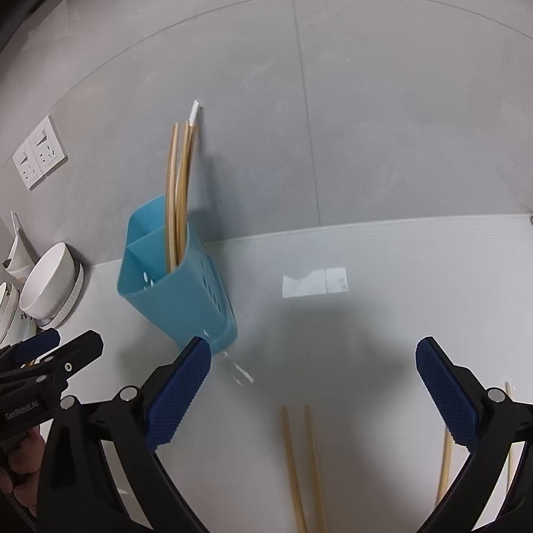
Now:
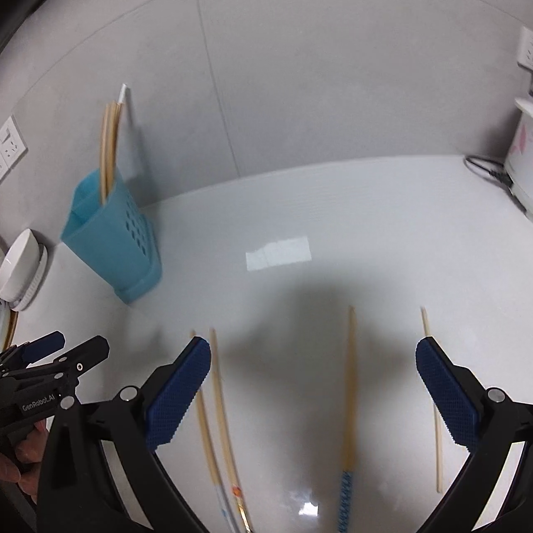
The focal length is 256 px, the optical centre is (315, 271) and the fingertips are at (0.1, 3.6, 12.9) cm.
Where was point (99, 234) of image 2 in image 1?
[173, 296]
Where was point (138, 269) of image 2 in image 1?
[212, 330]
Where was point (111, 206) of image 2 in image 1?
[187, 265]
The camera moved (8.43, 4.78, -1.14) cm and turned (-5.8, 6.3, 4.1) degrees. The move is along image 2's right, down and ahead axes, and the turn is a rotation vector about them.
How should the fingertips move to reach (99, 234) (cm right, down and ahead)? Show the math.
In image 1: (173, 296)
Lens distortion: too large to triangulate
Depth ≈ 19.0 cm
Right of the camera ≈ -22.2 cm
Down from the camera ≈ -3.7 cm
From the fingertips = (right, down, depth) - fingertips = (-22.2, -3.7, 19.0) - (0.1, 3.6, 12.9) = (-22.3, -7.3, 6.1) cm
Between the fingers? no
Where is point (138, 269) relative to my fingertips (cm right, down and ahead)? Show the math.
In image 1: (212, 330)
Lens distortion: too large to triangulate
Depth ≈ 26.0 cm
Right of the camera ≈ -21.7 cm
Down from the camera ≈ -0.2 cm
From the fingertips = (right, down, depth) - fingertips = (-21.7, -0.2, 26.0) - (0.1, 3.6, 12.9) = (-21.8, -3.8, 13.1) cm
Between the fingers? no
